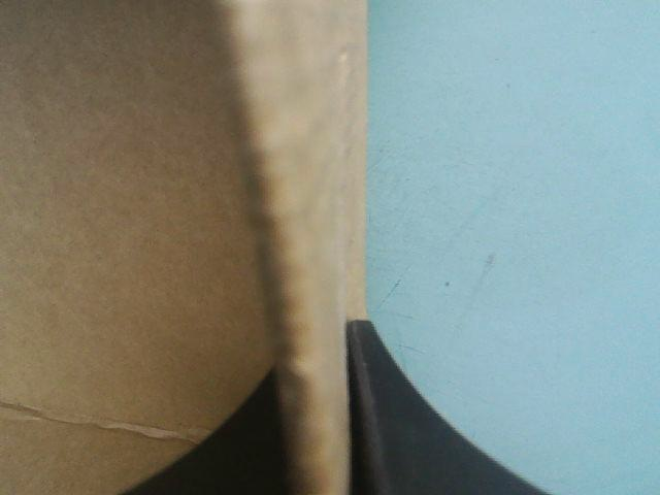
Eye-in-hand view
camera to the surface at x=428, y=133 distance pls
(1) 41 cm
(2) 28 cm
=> 1
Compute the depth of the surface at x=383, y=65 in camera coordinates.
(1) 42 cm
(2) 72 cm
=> 1
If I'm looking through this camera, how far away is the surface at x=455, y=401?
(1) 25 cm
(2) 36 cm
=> 2
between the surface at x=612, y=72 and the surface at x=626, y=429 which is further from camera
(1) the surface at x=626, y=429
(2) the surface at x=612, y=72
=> 2
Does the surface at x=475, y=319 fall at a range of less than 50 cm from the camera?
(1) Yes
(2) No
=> 1
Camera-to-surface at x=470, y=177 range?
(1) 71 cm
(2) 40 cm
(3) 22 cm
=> 2
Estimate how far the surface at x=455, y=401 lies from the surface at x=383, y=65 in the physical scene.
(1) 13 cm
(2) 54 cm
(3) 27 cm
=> 3
